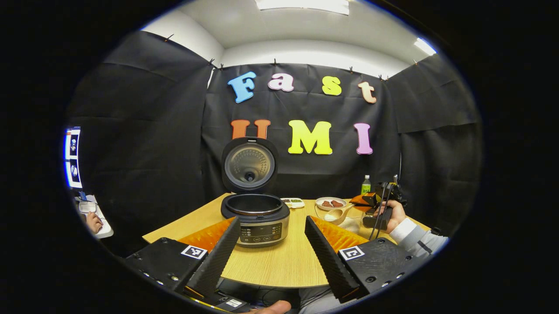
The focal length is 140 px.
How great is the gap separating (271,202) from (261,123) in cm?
71.2

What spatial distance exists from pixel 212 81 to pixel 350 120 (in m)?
1.27

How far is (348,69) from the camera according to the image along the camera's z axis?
963mm

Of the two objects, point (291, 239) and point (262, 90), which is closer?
point (291, 239)

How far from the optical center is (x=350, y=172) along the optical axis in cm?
94.1

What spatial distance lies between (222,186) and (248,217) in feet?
2.47

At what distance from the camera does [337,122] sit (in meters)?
0.98

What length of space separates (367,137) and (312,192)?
25.63 inches

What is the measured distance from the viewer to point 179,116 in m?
0.75

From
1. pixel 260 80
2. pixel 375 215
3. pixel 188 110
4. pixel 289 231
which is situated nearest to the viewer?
pixel 375 215

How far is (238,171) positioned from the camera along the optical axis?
53.1cm

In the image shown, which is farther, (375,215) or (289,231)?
(289,231)

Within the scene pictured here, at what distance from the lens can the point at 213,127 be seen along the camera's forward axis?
984 millimetres

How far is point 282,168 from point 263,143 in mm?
509

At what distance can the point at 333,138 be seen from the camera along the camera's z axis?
97.6 centimetres

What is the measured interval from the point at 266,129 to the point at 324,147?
452 mm

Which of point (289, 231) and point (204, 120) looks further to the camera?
point (204, 120)

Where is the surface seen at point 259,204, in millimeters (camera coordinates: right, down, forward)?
(-64, 173, 447)

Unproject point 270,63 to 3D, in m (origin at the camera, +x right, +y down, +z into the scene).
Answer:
(-0.066, -0.991, 0.991)

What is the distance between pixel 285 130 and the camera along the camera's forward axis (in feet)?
3.25

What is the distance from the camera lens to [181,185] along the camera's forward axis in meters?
0.80

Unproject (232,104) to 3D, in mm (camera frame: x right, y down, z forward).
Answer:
(-372, -503, 1004)

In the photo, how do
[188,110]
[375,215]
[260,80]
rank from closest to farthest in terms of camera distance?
[375,215]
[188,110]
[260,80]
